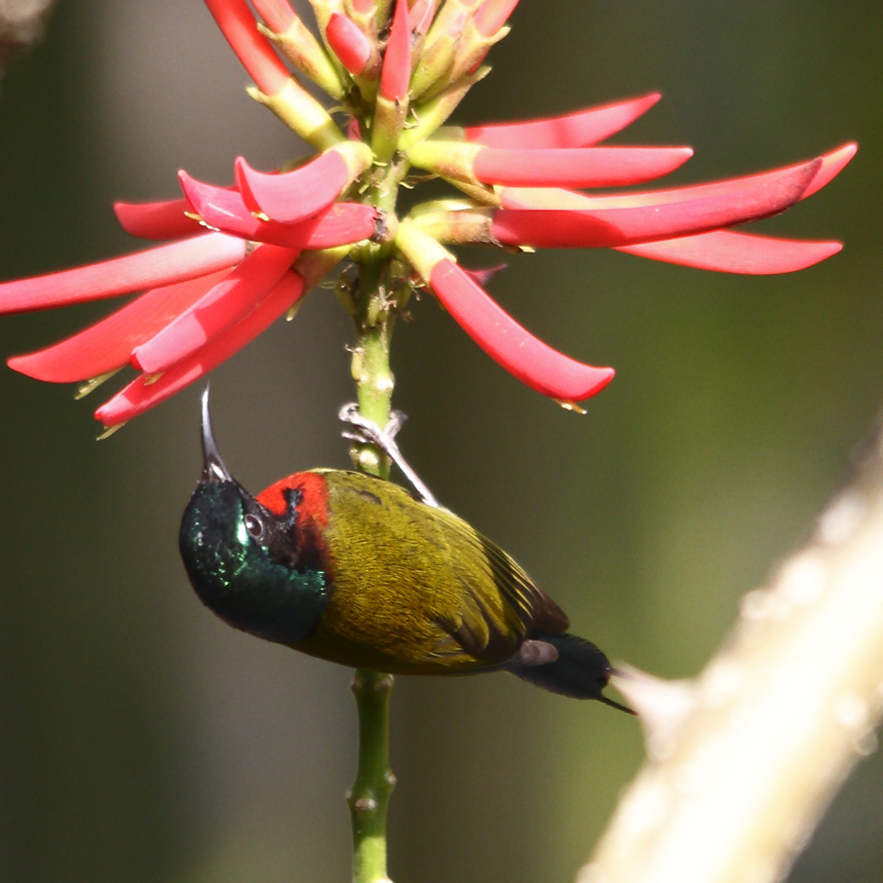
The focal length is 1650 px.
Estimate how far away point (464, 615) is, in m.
0.306
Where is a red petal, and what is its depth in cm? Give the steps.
Position in the image: (680, 194)
Edges: (504, 207), (851, 158)
Apparent span = sqrt((851 - 504)^2 + (207 - 158)^2) = 350 px
Real span: about 4.8 cm
Depth = focal length * real span / apparent span = 1650 * 4.8 / 350 = 22.6 cm
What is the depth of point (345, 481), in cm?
31.4
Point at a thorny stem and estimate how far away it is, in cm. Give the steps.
Position in the image: (372, 461)
Edges: (372, 880), (382, 167)
Apparent span = sqrt((382 - 372)^2 + (880 - 167)^2) = 713 px
Real span: about 10.1 cm
Depth = focal length * real span / apparent span = 1650 * 10.1 / 713 = 23.4 cm
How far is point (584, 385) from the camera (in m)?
0.208
